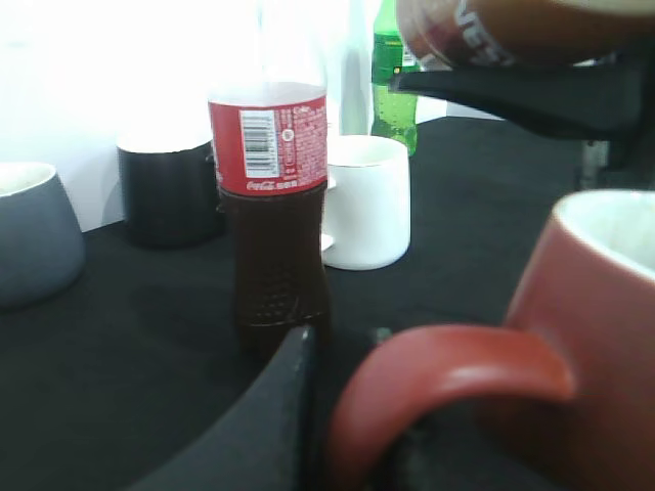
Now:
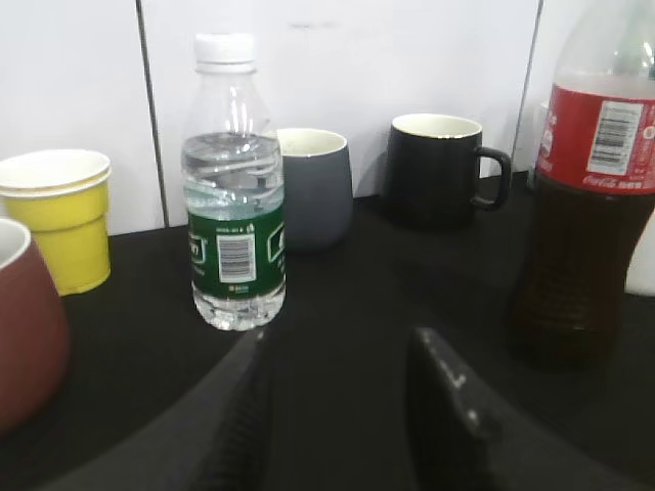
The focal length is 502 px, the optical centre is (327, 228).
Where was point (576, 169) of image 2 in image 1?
[239, 177]
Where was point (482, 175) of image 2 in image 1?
hidden
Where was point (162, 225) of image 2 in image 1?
out of view
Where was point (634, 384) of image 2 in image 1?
[348, 359]
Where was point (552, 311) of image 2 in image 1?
[262, 312]
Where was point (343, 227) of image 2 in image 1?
[73, 265]
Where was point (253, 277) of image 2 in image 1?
out of view
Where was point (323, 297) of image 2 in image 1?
[43, 352]
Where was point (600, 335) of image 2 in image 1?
[309, 322]
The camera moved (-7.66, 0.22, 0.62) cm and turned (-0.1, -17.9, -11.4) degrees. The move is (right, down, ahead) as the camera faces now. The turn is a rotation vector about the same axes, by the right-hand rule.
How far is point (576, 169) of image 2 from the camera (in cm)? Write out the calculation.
Match in image 1: (239, 177)
Lens distortion: small
With the camera's turn undone = (239, 177) rotated by (0.1, 17.9, 11.4) degrees = (408, 176)
Shift in x = 408 - 576 = -168 px
Pixels from centre = 408 - 327 = 81 px
Depth = (focal length * move right - pixels from centre * move ahead) / shift = (502 * (-7.66) - 81 * 0.62) / (-168) = (-3845.32 - 50.22) / (-168) = -3895.54 / (-168) = 23.2 cm
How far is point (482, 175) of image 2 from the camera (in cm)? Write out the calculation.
Match in image 1: hidden, so can't triangulate
Depth by eye ~ 55.9 cm
